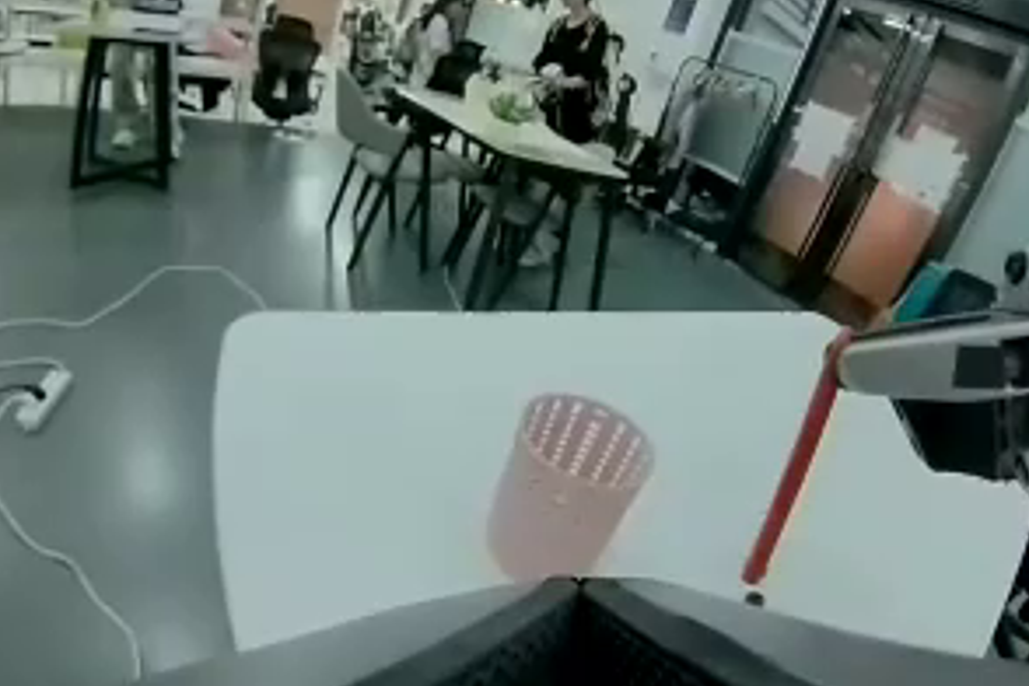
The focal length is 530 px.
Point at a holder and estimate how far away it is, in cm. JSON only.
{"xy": [572, 488], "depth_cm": 29.5}
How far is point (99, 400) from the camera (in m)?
1.11
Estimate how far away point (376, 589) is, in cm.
28.3
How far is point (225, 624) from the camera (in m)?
0.83
